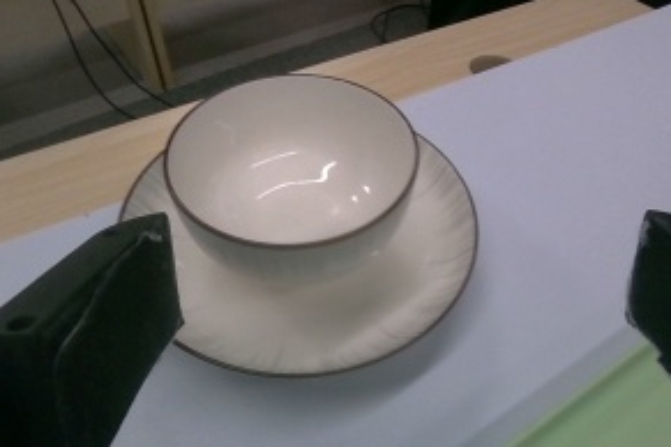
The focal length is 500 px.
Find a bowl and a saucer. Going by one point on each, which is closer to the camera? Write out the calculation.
Bowl: pixel (291, 160), depth ≈ 28.8 cm
Saucer: pixel (264, 328), depth ≈ 23.6 cm
Comparison: 23.6 < 28.8
Answer: saucer
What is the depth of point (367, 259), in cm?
22.1
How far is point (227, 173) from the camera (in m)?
0.27
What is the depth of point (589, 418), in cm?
21.8
